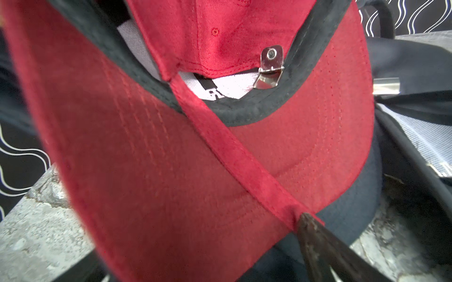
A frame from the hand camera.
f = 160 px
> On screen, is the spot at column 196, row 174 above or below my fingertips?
above
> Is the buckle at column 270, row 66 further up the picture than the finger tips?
yes
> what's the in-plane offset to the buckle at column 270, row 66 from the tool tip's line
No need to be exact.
3cm to the right and 8cm up
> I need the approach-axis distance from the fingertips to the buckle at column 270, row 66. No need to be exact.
5cm
